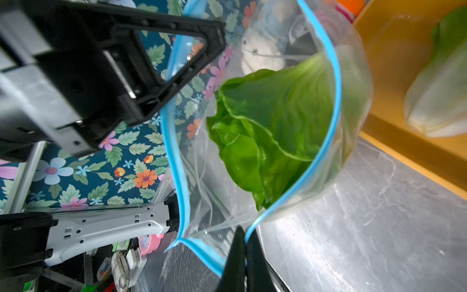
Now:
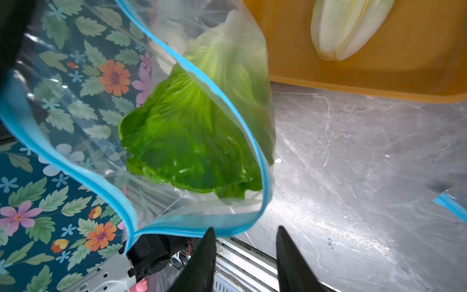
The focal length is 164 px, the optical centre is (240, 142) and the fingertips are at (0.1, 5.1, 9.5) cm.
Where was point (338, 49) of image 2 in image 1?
[430, 126]
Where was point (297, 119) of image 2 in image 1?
[353, 168]
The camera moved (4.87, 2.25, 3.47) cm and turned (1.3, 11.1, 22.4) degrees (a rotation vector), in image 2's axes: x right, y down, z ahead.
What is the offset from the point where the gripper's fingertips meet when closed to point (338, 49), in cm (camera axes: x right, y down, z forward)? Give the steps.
Same point in image 1: (430, 126)
Lens distortion: small, but non-square pixels can throw off triangulation
Depth by eye ≈ 23.9 cm
Right of the camera ≈ 14.2 cm
Down from the camera ≈ -12.7 cm
Offset = (right, down, depth) − fingertips = (14.2, -12.7, 23.9) − (0.1, 5.1, 9.5) = (14.1, -17.8, 14.4) cm
If I closed now, would that point be between the fingertips? no
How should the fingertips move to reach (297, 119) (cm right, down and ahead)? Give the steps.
Same point in image 1: (353, 168)
Lens distortion: small
Corrected for the turn = (353, 168) rotated by (-1.3, -11.1, -22.4) degrees = (314, 134)
Disparity in x = 314 − 297 = 17 px
Pixels from centre = 314 − 240 = 74 px
Depth = (focal length × move right − pixels from centre × move ahead) ÷ disparity = (164 × 4.87 − 74 × 3.47) ÷ 17 = (798.68 − 256.78) ÷ 17 = 541.9 ÷ 17 = 31.9 cm
Right of the camera ≈ 11.0 cm
Down from the camera ≈ -4.1 cm
Offset = (right, down, depth) − fingertips = (11.0, -4.1, 31.9) − (0.1, 5.1, 9.5) = (10.9, -9.2, 22.4) cm
If I closed now, would that point be between the fingertips? no
